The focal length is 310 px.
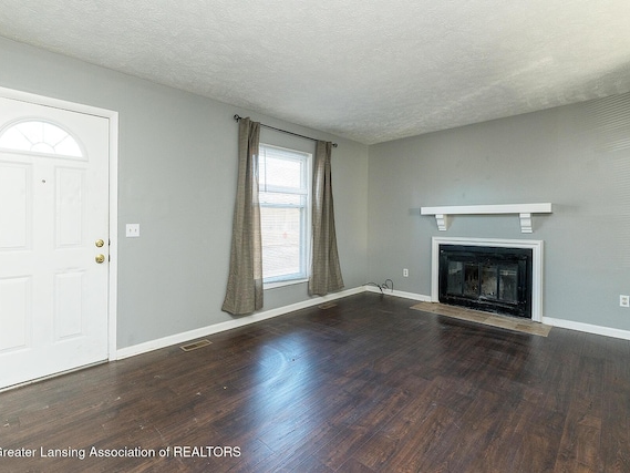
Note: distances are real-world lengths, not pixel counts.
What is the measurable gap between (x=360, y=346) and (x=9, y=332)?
285 cm

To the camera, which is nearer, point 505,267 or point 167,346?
point 167,346

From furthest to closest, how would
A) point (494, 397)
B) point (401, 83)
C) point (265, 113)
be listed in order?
point (265, 113), point (401, 83), point (494, 397)

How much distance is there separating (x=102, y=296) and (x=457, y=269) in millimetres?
4254

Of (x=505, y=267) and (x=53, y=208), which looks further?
(x=505, y=267)

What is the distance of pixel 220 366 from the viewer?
264 centimetres

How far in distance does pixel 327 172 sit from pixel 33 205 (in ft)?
10.9

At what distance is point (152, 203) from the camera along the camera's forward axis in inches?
117

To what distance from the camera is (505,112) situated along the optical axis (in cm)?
384

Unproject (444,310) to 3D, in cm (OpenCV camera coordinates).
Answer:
(176, 101, 427)

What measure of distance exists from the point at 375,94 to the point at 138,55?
7.19 feet

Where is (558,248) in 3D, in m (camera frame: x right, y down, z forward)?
(2.85, 0.14, 3.69)

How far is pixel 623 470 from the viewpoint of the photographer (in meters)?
1.56

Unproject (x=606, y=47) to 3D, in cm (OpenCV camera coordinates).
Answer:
(219, -142, 237)

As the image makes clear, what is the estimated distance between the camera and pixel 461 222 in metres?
4.45

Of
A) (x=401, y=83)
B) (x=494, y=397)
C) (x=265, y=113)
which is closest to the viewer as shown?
(x=494, y=397)

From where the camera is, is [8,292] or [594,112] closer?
[8,292]

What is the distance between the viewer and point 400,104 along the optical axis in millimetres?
3559

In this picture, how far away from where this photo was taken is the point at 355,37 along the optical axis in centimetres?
225

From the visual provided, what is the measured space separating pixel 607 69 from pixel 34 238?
4916 mm

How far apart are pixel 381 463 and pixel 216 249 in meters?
2.56

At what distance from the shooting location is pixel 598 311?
345cm

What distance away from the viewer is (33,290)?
2.39m
